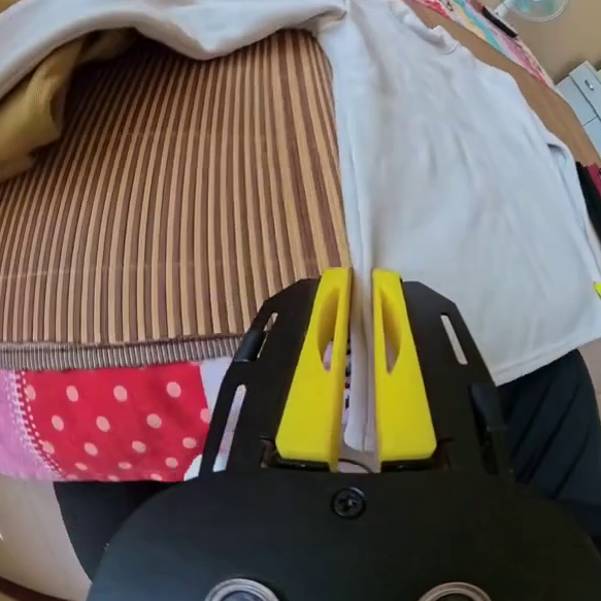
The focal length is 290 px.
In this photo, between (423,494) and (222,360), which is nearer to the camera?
(423,494)

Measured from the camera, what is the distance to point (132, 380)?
0.196 m

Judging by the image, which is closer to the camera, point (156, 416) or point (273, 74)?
point (156, 416)

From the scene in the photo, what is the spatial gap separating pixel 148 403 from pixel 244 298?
108mm

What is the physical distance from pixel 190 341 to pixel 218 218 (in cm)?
10.3

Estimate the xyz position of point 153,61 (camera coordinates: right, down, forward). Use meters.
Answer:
(-0.195, -0.273, 0.257)

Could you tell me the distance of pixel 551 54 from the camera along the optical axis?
4.110ft

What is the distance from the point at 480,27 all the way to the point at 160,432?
6.015 ft

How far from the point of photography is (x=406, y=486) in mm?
49

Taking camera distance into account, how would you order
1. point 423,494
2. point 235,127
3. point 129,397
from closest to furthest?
point 423,494, point 129,397, point 235,127

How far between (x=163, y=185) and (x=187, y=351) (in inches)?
5.58

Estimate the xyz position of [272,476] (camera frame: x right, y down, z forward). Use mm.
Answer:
(-7, 37, 56)

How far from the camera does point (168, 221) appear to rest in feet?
0.747

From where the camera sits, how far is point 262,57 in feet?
0.981

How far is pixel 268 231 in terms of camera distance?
249 mm

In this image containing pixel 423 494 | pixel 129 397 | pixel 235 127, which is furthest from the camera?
pixel 235 127

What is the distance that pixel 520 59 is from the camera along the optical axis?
0.869 metres

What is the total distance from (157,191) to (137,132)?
76mm

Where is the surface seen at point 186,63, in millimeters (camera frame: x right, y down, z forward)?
(-155, -275, 270)

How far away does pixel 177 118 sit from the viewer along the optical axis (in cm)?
25.2

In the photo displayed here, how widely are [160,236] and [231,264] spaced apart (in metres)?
0.063

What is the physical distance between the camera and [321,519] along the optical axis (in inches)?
1.87

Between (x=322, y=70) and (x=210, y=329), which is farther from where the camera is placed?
(x=322, y=70)
